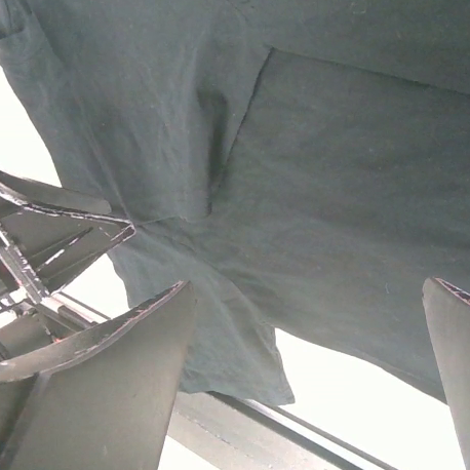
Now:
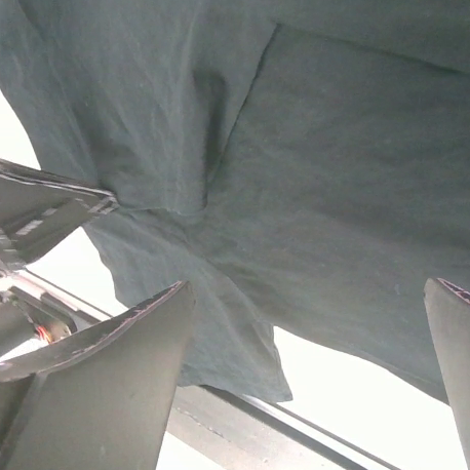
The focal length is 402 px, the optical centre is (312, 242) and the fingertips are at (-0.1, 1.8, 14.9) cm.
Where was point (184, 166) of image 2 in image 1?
[189, 177]
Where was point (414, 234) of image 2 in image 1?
[399, 235]
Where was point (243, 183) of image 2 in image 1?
[244, 192]
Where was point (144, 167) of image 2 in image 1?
[154, 181]
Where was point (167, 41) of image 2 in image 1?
[174, 67]
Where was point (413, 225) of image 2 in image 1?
[397, 226]
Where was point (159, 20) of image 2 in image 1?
[167, 48]
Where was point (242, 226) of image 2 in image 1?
[244, 233]
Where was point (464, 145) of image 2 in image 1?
[441, 151]
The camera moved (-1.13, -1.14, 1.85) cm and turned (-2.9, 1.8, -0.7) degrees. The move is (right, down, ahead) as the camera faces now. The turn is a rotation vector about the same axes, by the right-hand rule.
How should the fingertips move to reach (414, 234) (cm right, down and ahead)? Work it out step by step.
In image 1: (399, 235)
Lens distortion: small
Without the rotation = (399, 235) rotated by (2.9, -1.8, 0.7) degrees = (386, 216)
Parallax in x = 386 - 414 = -28 px
Pixels from centre = 386 - 312 = 74 px
Depth = (focal length * move right - pixels from centre * move ahead) / parallax = (402 * (-1.13) - 74 * 1.85) / (-28) = (-454.26 - 136.9) / (-28) = -591.16 / (-28) = 21.1 cm
Right of the camera = (x - centre x) * depth / focal length = (414 - 312) * 21.1 / 402 = 5.4 cm
Down from the camera = (y - centre y) * depth / focal length = (234 - 242) * 21.1 / 402 = -0.4 cm
Offset = (right, down, depth) - fingertips = (5.4, -0.4, 21.1) - (-0.1, 1.8, 14.9) = (5.5, -2.2, 6.2) cm
Between the fingers? no
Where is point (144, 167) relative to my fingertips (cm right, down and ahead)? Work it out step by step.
In image 1: (154, 181)
Lens distortion: small
Without the rotation = (154, 181) rotated by (2.9, -1.8, 0.7) degrees = (139, 157)
Parallax in y = 157 - 167 = -10 px
Pixels from centre = 157 - 242 = -85 px
Depth = (focal length * move down - pixels from centre * move ahead) / parallax = (402 * (-1.14) - (-85) * 1.85) / (-10) = (-458.28 - (-157.25)) / (-10) = -301.03 / (-10) = 30.1 cm
Right of the camera = (x - centre x) * depth / focal length = (144 - 312) * 30.1 / 402 = -12.6 cm
Down from the camera = (y - centre y) * depth / focal length = (167 - 242) * 30.1 / 402 = -5.6 cm
Offset = (right, down, depth) - fingertips = (-12.6, -5.6, 30.1) - (-0.1, 1.8, 14.9) = (-12.5, -7.4, 15.2) cm
Between the fingers? no
